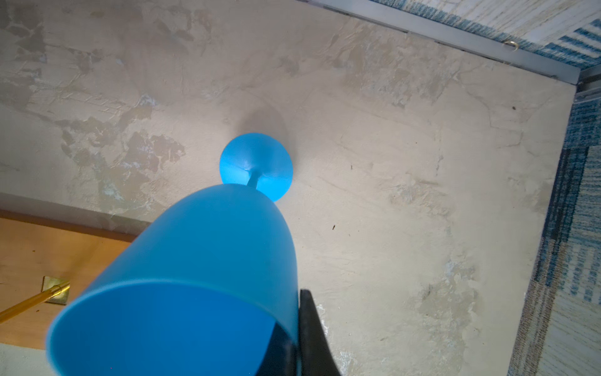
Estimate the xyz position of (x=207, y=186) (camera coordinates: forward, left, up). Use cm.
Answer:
(24.3, 10.3, -0.1)

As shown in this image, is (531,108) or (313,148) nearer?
(313,148)

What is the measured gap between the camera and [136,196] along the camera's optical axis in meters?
0.237

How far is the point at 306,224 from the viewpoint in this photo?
25.6 centimetres

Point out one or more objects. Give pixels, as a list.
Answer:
- upright blue wine glass (208, 254)

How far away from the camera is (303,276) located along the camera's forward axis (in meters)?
0.259

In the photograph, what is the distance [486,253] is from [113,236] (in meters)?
0.450

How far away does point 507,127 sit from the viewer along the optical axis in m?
0.272

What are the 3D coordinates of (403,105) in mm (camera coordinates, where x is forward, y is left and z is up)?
(259, -130, 91)

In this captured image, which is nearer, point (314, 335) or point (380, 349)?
point (314, 335)

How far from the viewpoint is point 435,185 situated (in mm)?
268

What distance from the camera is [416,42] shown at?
0.256 metres

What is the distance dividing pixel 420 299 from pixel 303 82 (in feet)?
0.965

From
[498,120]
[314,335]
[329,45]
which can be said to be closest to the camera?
[314,335]

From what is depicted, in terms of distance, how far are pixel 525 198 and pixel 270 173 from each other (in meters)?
0.338

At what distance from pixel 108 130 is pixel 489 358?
1.796ft

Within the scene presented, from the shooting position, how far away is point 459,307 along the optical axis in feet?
0.918

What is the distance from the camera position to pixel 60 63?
22.5cm
